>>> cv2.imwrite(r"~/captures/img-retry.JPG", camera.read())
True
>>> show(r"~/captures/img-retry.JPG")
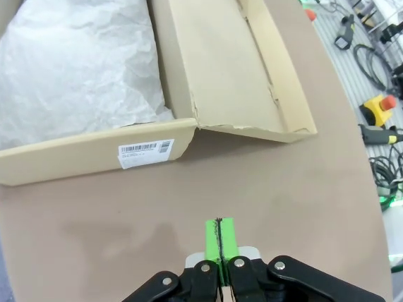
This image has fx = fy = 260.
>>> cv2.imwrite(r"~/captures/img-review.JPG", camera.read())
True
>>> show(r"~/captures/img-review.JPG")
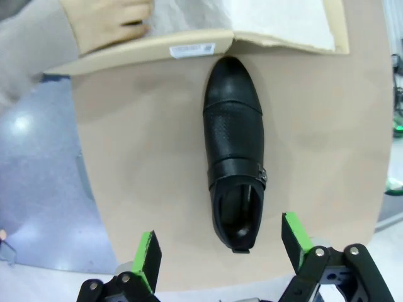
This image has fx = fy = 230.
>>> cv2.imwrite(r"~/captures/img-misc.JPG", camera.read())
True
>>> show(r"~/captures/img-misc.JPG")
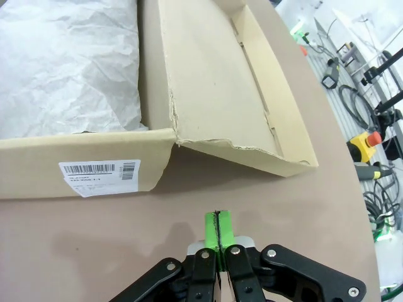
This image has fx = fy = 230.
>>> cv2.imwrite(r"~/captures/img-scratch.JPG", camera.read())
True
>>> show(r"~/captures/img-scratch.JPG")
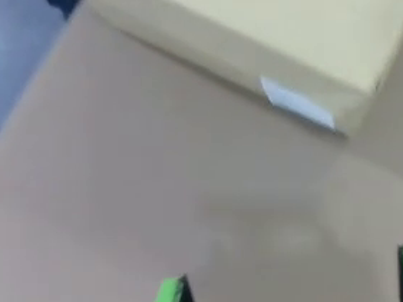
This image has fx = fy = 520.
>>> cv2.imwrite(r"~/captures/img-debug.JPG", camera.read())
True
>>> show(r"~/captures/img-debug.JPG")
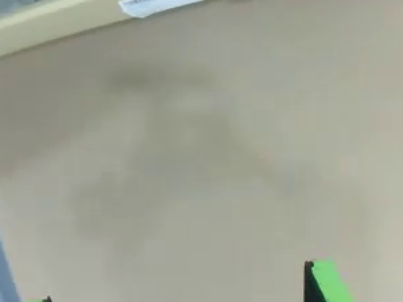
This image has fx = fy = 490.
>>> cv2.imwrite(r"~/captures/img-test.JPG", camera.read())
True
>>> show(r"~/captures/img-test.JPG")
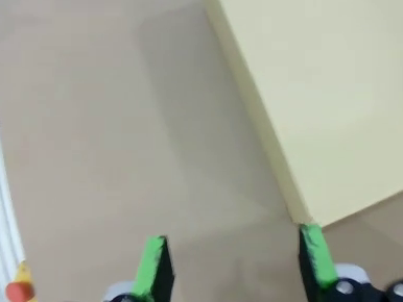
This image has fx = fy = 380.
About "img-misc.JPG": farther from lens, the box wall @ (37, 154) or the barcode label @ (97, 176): The barcode label.
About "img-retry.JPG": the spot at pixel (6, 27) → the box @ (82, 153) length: 21.7 centimeters.
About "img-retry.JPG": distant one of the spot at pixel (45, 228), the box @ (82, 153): The spot at pixel (45, 228).
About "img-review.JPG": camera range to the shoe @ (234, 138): 29.0 centimeters.
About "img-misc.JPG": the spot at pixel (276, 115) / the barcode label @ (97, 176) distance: 25.4 centimeters.
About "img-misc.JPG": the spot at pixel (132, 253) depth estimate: 19.5 centimeters.
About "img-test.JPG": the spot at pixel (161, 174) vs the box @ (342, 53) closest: The box @ (342, 53).
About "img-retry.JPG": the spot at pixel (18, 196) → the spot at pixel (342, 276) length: 48.8 centimeters.
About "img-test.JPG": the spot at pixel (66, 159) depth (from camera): 49.3 centimeters.
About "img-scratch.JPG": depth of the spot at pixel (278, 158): 38.0 centimeters.
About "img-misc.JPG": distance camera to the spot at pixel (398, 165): 78.0 centimeters.
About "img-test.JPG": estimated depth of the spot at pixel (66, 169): 49.0 centimeters.
